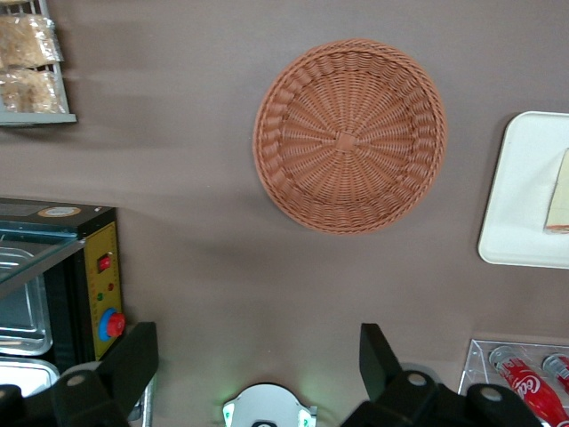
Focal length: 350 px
The camera is separated from the basket at (350, 135) by 56.5 centimetres.
The real-world width of the basket at (350, 135) is close to 29.2 centimetres.
Along the camera's viewing axis, the tray at (514, 239) is 61.6 centimetres out.
